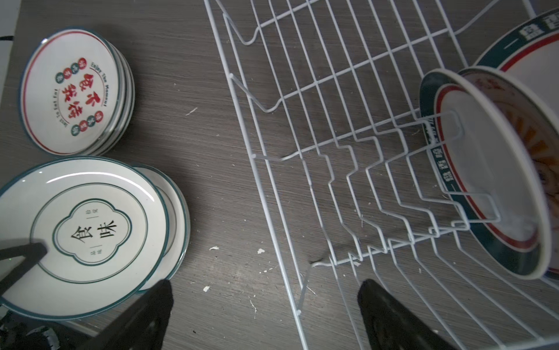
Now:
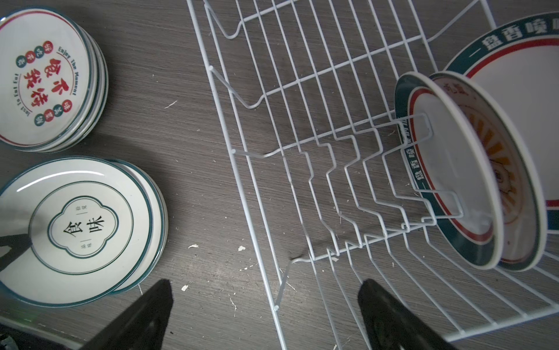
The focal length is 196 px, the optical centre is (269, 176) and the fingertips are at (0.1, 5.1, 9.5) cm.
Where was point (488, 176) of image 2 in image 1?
[530, 177]
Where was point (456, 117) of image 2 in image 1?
[493, 116]
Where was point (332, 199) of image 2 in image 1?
[353, 202]
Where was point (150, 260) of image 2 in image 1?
[175, 261]
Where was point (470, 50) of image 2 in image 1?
[505, 41]
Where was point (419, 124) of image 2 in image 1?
[447, 122]
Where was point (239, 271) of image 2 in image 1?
[258, 273]
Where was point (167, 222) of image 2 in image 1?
[189, 225]
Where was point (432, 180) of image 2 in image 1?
[462, 181]
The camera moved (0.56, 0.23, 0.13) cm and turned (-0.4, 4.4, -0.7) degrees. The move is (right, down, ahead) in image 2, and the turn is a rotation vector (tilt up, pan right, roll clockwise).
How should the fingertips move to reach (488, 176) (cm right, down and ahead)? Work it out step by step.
In image 1: (530, 177)
Lens distortion: small
Without the rotation = (530, 177) rotated by (0.4, -4.4, 0.7) degrees = (492, 178)
Disparity in x = 492 - 488 = 4 px, too small to triangulate
Depth ≈ 12.3 cm
Right of the camera = (x - centre x) · depth / focal length = (488 - 269) · 12.3 / 196 = 13.7 cm
Down from the camera = (y - centre y) · depth / focal length = (176 - 176) · 12.3 / 196 = 0.0 cm
From the fingertips = (right, down, depth) - fingertips = (13.7, 0.0, 12.3) - (0.1, 5.1, 9.5) = (13.6, -5.1, 2.8) cm
Between the fingers? no
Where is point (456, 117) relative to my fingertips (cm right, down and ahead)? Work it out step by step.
In image 1: (493, 116)
Lens distortion: small
Without the rotation = (493, 116) rotated by (0.4, -4.4, 0.7) degrees = (462, 122)
Disparity in x = 462 - 456 = 6 px, too small to triangulate
Depth ≈ 13.3 cm
Right of the camera ≈ 12.8 cm
Down from the camera ≈ -3.8 cm
From the fingertips = (right, down, depth) - fingertips = (12.8, -3.8, 13.3) - (0.1, 5.1, 9.5) = (12.7, -8.9, 3.8) cm
Between the fingers? no
